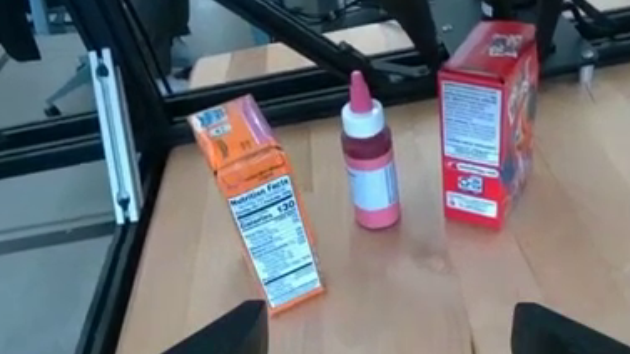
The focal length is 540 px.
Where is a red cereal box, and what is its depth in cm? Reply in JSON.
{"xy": [485, 104], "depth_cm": 32.0}
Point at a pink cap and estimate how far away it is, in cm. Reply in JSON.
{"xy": [361, 94], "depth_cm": 34.5}
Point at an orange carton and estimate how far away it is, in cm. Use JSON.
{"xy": [258, 202], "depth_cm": 30.3}
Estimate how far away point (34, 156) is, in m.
0.543
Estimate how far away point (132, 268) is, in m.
0.432
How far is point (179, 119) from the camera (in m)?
0.549
